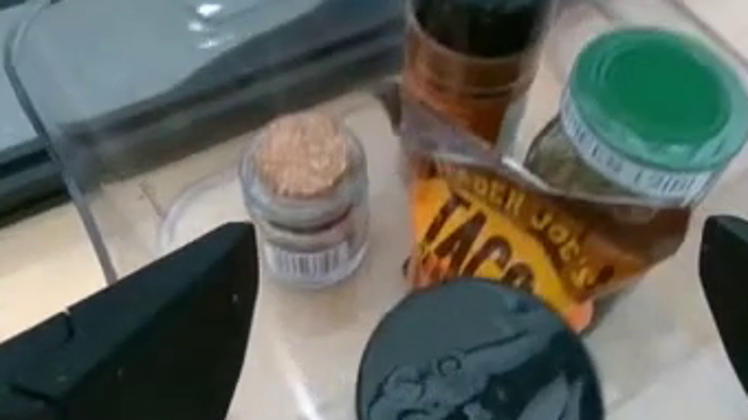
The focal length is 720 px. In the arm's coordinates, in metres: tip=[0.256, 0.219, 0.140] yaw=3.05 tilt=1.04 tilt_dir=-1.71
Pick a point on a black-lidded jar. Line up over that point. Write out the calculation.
Black-lidded jar: at (482, 372)
Spot straight below the gripper: (449, 319)
Offset right in the image ~ 0.007 m
Offset up in the image ~ -0.009 m
Image right, in the arm's axes = (cos(yaw), sin(yaw)) = (cos(3.05), sin(3.05)) = (-0.996, 0.091)
Image up, in the arm's axes = (-sin(yaw), cos(yaw)) = (-0.091, -0.996)
Move = offset right * image right + offset up * image up = 0.007 * (-0.996, 0.091) + (-0.009) * (-0.091, -0.996) = (-0.006, 0.010) m
Target = tip + move = (0.256, 0.219) + (-0.006, 0.010) = (0.250, 0.229) m
Length of the move = sqrt((-0.006)**2 + 0.010**2) = 0.012 m
Lined up already (within 0.02 m)? 0.012 < 0.02, so yes
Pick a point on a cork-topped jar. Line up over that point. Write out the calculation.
Cork-topped jar: at (304, 190)
Spot straight below the gripper: (449, 319)
Offset right in the image ~ -0.034 m
Offset up in the image ~ 0.064 m
Image right, in the arm's axes = (cos(yaw), sin(yaw)) = (cos(3.05), sin(3.05)) = (-0.996, 0.091)
Image up, in the arm's axes = (-sin(yaw), cos(yaw)) = (-0.091, -0.996)
Move = offset right * image right + offset up * image up = -0.034 * (-0.996, 0.091) + 0.064 * (-0.091, -0.996) = (0.028, -0.067) m
Target = tip + move = (0.256, 0.219) + (0.028, -0.067) = (0.284, 0.152) m
Length of the move = sqrt(0.028**2 + (-0.067)**2) = 0.073 m
Lined up already (within 0.02 m)? 0.073 >= 0.02, so no
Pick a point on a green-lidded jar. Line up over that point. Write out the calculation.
Green-lidded jar: at (647, 115)
Spot straight below the gripper: (449, 319)
Offset right in the image ~ 0.048 m
Offset up in the image ~ 0.052 m
Image right, in the arm's axes = (cos(yaw), sin(yaw)) = (cos(3.05), sin(3.05)) = (-0.996, 0.091)
Image up, in the arm's axes = (-sin(yaw), cos(yaw)) = (-0.091, -0.996)
Move = offset right * image right + offset up * image up = 0.048 * (-0.996, 0.091) + 0.052 * (-0.091, -0.996) = (-0.053, -0.047) m
Target = tip + move = (0.256, 0.219) + (-0.053, -0.047) = (0.203, 0.172) m
Length of the move = sqrt((-0.053)**2 + (-0.047)**2) = 0.071 m
Lined up already (within 0.02 m)? 0.071 >= 0.02, so no
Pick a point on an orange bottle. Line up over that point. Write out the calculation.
Orange bottle: at (482, 23)
Spot straight below the gripper: (449, 319)
Offset right in the image ~ 0.014 m
Offset up in the image ~ 0.093 m
Image right, in the arm's axes = (cos(yaw), sin(yaw)) = (cos(3.05), sin(3.05)) = (-0.996, 0.091)
Image up, in the arm's axes = (-sin(yaw), cos(yaw)) = (-0.091, -0.996)
Move = offset right * image right + offset up * image up = 0.014 * (-0.996, 0.091) + 0.093 * (-0.091, -0.996) = (-0.022, -0.091) m
Target = tip + move = (0.256, 0.219) + (-0.022, -0.091) = (0.234, 0.128) m
Length of the move = sqrt((-0.022)**2 + (-0.091)**2) = 0.094 m
Lined up already (within 0.02 m)? 0.094 >= 0.02, so no
